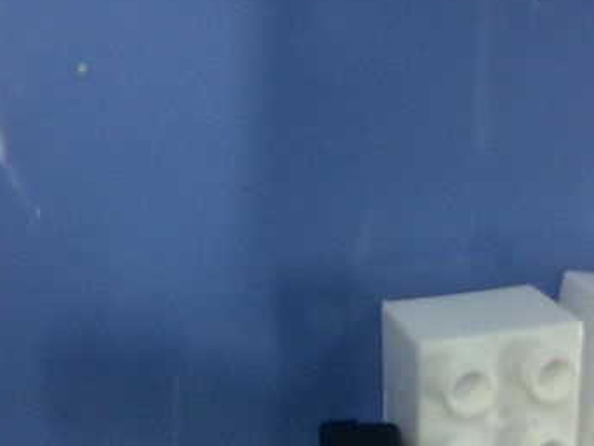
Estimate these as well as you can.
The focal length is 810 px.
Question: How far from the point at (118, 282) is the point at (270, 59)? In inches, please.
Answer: ~1.9 inches

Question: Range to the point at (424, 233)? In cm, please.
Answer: I'd say 15.7 centimetres.

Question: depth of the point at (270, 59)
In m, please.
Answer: It's 0.140 metres away.

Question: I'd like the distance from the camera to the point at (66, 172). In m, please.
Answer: The point at (66, 172) sits about 0.137 metres away.

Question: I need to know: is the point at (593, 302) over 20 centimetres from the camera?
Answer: No.

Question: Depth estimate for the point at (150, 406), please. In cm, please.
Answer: About 15.4 centimetres.

